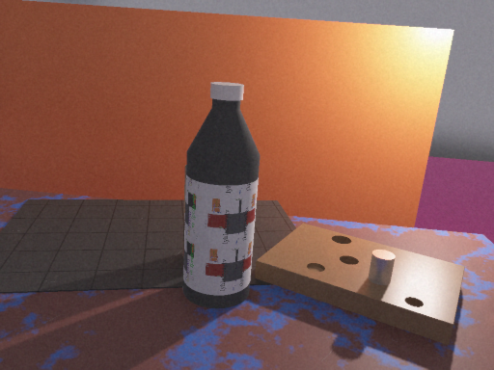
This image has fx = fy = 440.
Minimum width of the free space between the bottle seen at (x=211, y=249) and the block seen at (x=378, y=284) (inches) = 0.6
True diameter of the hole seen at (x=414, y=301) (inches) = 0.7
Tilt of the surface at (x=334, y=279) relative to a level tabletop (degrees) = 1
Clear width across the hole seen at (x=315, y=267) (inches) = 0.8
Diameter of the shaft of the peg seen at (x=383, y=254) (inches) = 0.9
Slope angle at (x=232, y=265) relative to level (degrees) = 90
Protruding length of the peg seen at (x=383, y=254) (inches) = 1.2
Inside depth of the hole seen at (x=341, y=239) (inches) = 0.3
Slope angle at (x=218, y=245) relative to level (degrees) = 90
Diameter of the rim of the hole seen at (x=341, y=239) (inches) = 1.0
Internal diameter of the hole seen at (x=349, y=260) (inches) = 0.9
